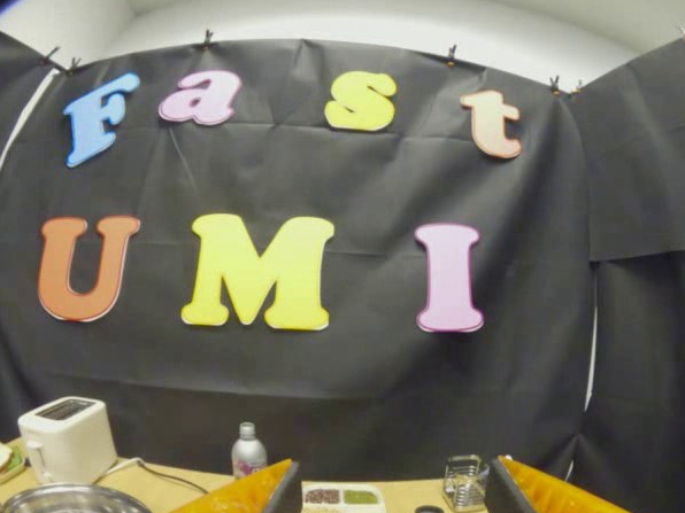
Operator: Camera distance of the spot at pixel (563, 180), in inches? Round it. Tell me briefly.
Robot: The spot at pixel (563, 180) appears at a camera distance of 40 in.
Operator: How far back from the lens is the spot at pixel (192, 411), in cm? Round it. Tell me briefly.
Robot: From where the picture was taken, the spot at pixel (192, 411) is about 78 cm away.
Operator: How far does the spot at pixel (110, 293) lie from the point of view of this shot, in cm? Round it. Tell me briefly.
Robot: The distance from the camera to the spot at pixel (110, 293) is 83 cm.
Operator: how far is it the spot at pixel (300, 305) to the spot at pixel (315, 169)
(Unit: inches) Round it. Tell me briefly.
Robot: Between the spot at pixel (300, 305) and the spot at pixel (315, 169), the distance is 17 in.
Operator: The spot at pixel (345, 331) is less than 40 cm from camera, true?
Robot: No.
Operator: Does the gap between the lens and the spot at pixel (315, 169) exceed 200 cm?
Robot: No.
